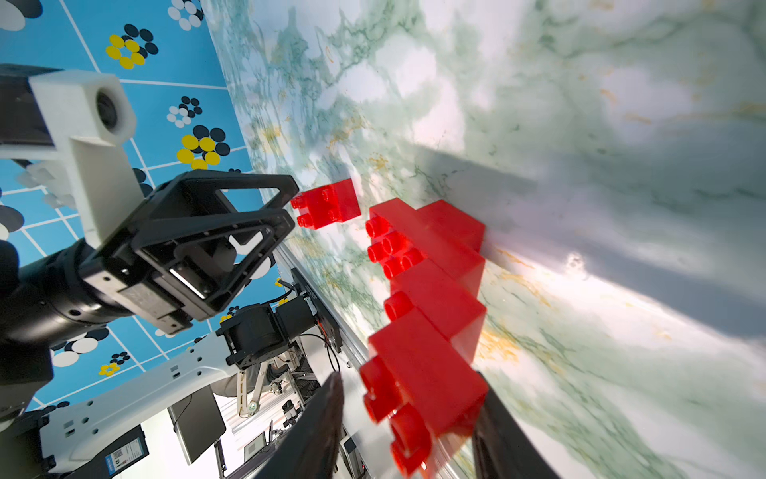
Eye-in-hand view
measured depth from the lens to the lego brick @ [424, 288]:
9.5 centimetres
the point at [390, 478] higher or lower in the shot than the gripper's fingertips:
lower
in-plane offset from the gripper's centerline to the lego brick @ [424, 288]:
right: 0.9 centimetres, up: 3.0 centimetres
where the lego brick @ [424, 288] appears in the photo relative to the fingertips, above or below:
above
